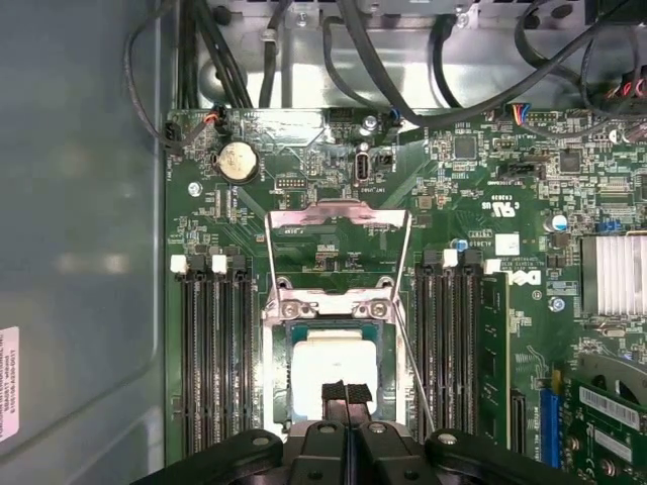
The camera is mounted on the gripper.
How far does the cpu @ (333,363) lie from the point of view of this shot, in centimeters? Digits only.
20.9
How far does the spot at (606,82) lie from the point of view of this shot, in centimeters? Digits only.
23.4
How far does the spot at (160,29) lie from the point of view of this shot, in centimeters? Digits only.
21.4
How far does the spot at (178,64) lie from the point of view of this shot, in centimeters? Digits only.
23.5
How far does the spot at (521,313) lie from the point of view of this shot, in centimeters? Digits only.
21.9
How far does the spot at (30,427) lie from the point of view of this shot, in centimeters? Digits only.
12.0
